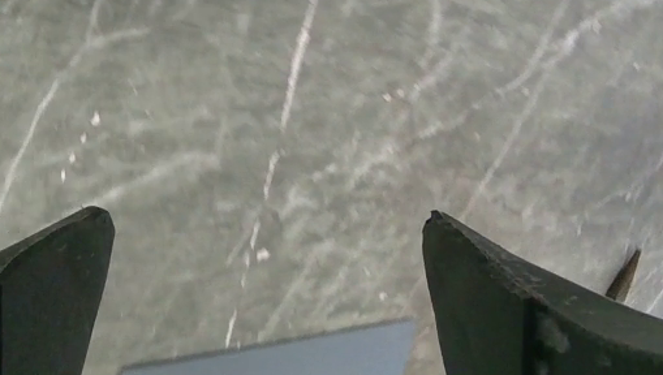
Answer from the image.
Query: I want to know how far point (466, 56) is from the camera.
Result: That's 0.376 m.
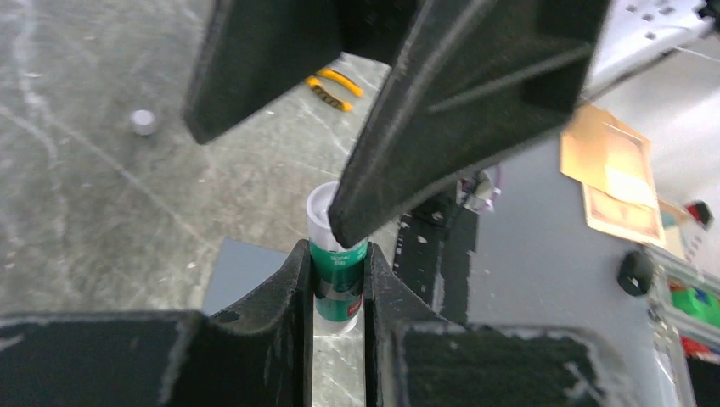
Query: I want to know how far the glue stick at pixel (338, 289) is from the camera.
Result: That's 0.130 m.
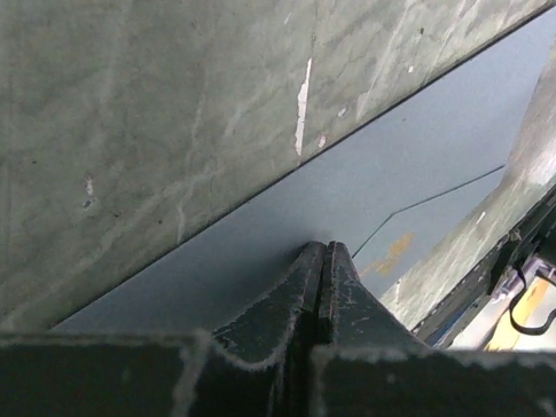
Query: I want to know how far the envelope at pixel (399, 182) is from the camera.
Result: That's 0.171 m.
